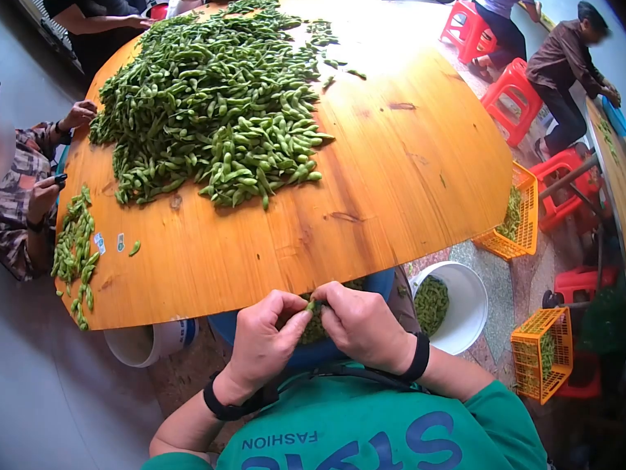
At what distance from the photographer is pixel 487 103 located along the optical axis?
1.23m

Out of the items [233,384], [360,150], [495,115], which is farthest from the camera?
[495,115]

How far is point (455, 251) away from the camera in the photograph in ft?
3.71

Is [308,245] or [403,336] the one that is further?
[308,245]

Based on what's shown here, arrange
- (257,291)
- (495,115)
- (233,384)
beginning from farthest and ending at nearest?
(495,115)
(257,291)
(233,384)

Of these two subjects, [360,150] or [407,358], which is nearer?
[407,358]

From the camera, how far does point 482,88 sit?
1459mm

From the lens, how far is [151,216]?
374mm

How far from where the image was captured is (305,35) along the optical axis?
46.6 centimetres

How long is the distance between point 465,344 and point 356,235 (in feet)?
2.42

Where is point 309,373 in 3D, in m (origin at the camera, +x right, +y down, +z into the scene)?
(-0.001, 0.231, 0.379)

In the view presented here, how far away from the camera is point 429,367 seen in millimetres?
248

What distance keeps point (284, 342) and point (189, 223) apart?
0.791ft

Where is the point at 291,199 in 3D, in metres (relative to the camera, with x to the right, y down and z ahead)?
(-0.031, -0.052, 0.368)

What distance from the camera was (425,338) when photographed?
0.913 feet

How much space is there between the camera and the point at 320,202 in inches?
14.38

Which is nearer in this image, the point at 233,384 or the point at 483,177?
the point at 233,384

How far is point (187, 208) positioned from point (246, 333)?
9.35 inches

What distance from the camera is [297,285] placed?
0.34 m

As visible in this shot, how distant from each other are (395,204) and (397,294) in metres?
0.28

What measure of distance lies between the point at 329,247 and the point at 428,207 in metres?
0.16

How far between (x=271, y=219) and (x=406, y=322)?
396 millimetres

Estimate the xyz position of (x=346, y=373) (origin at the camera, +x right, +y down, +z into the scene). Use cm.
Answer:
(5.6, 21.8, 35.6)
